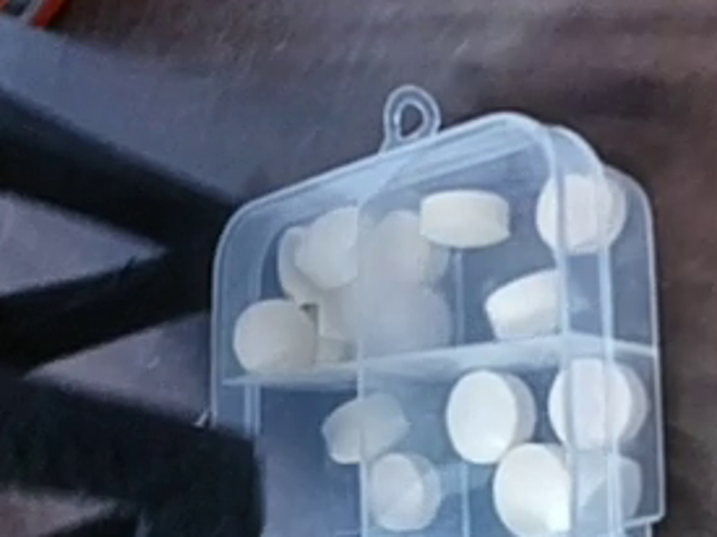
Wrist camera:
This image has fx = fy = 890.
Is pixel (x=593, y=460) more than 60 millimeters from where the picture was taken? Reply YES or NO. YES
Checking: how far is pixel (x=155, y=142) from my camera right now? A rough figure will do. About 20 centimeters
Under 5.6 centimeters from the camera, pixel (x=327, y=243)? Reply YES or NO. NO
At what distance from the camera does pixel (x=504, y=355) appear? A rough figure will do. About 10 centimeters
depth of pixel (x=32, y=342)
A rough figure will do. About 16 centimeters
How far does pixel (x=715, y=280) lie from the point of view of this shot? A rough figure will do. About 10 centimeters
